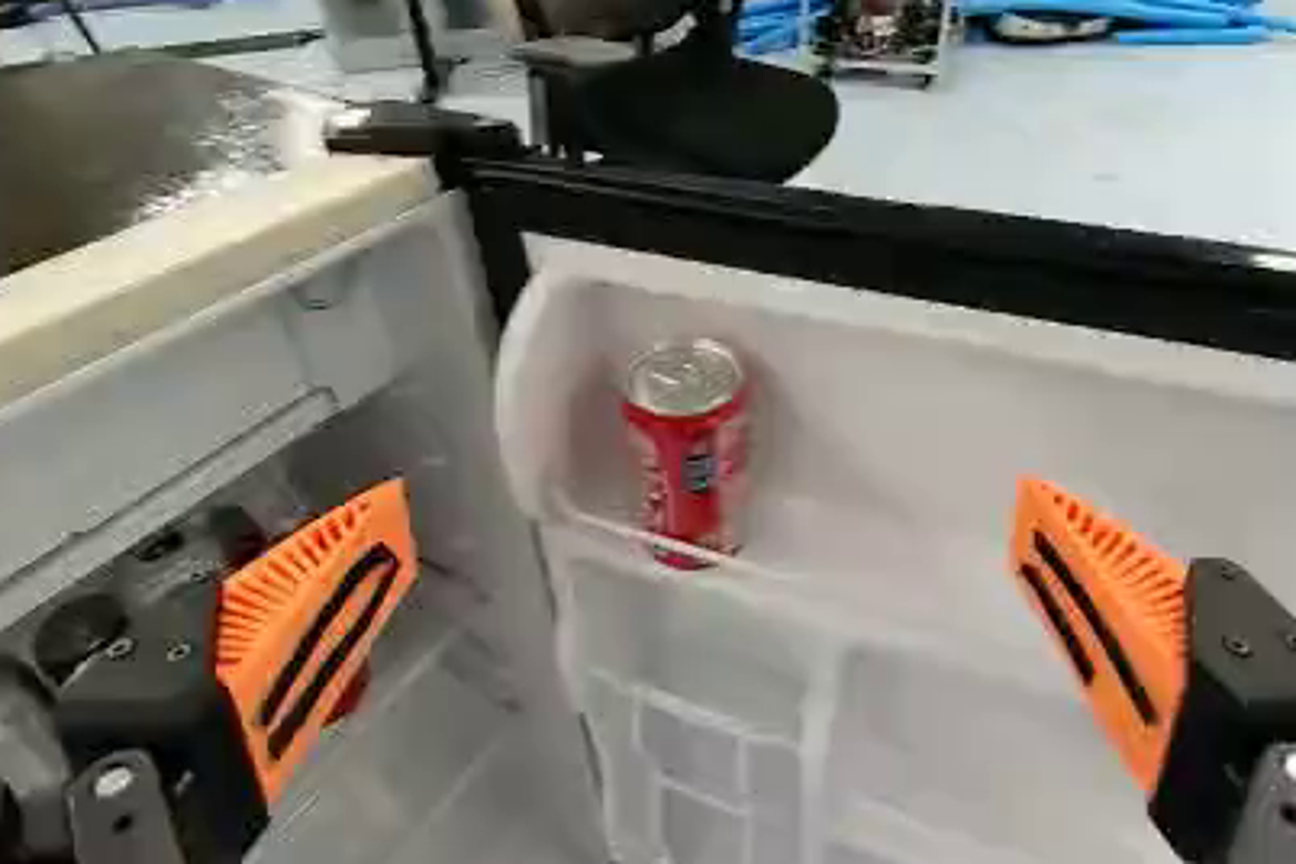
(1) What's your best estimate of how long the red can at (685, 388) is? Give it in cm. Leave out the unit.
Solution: 9.3
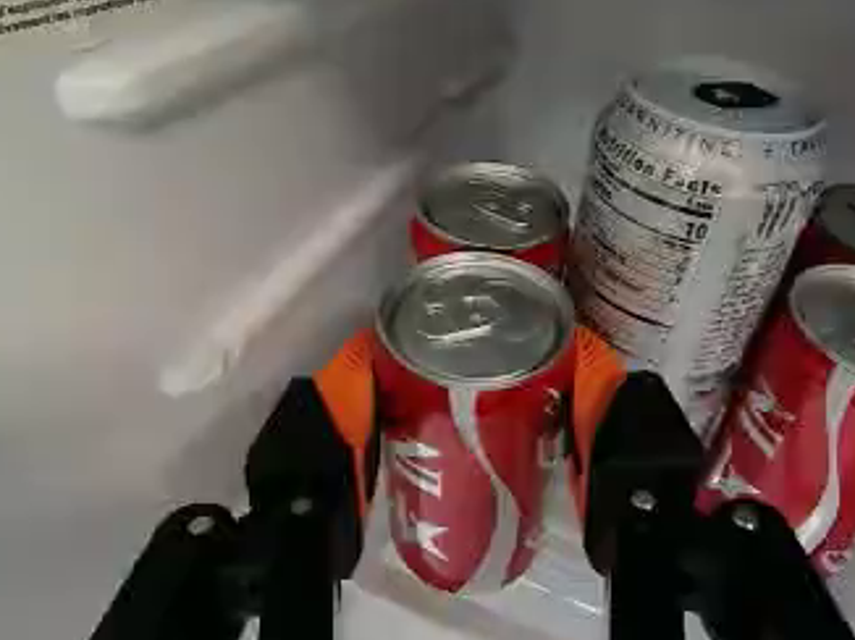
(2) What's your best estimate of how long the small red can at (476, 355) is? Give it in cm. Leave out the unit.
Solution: 9.2
